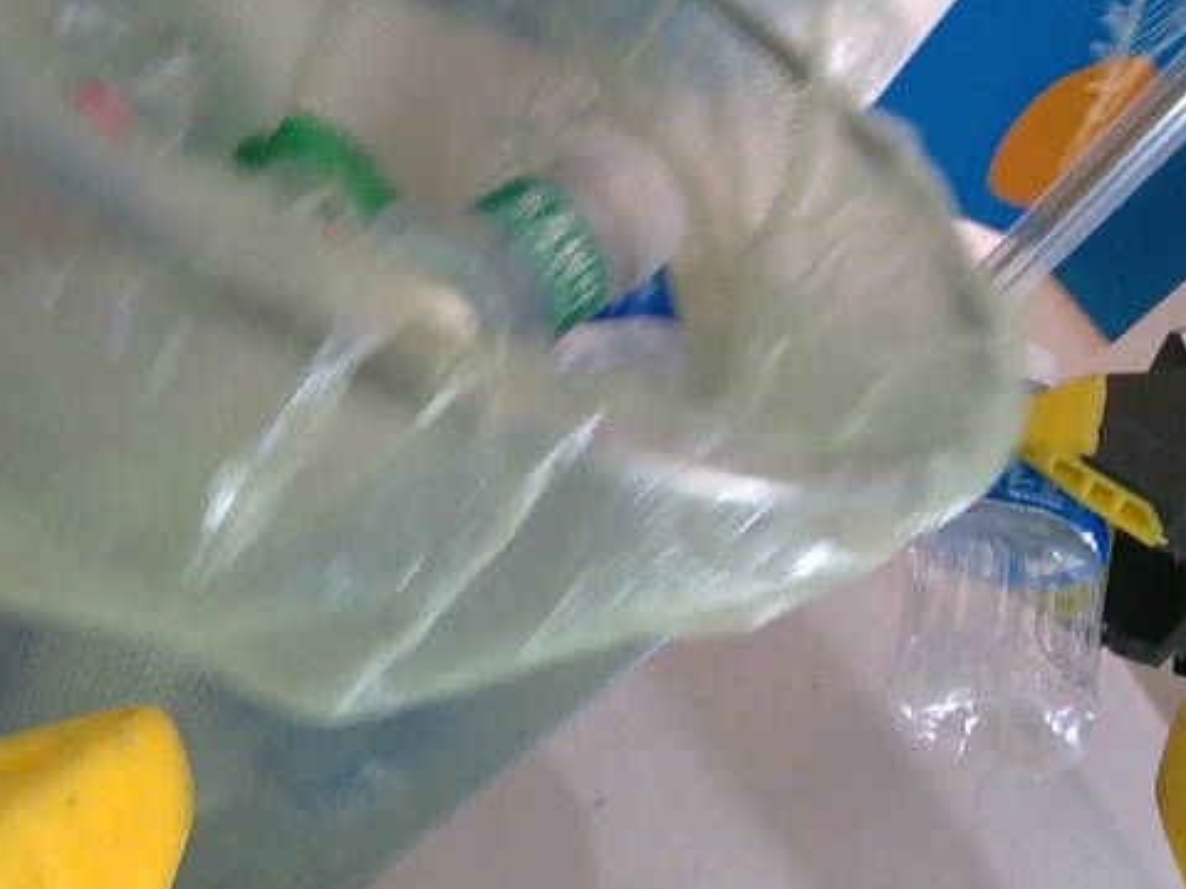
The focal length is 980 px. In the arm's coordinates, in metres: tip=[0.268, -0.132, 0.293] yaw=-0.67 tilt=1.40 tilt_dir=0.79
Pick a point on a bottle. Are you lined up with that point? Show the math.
Bottle: at (996, 664)
Spot straight below the gripper: below the picture
Gap right in the picture ≈ 0.182 m
Gap up in the picture ≈ 0.143 m
Picture right, in the arm's axes = (cos(yaw), sin(yaw)) = (cos(-0.67), sin(-0.67)) = (0.784, -0.621)
Picture up, in the arm's axes = (-sin(yaw), cos(yaw)) = (0.621, 0.784)
Move = gap right × picture right + gap up × picture up = 0.182 × (0.784, -0.621) + 0.143 × (0.621, 0.784) = (0.231, -0.001) m
Goal = tip + move = (0.268, -0.132) + (0.231, -0.001) = (0.499, -0.133) m
Distance to move = √(0.231² + (-0.001)²) = 0.231 m
Lined up (within 0.02 m)? 0.231 ≥ 0.02, so no
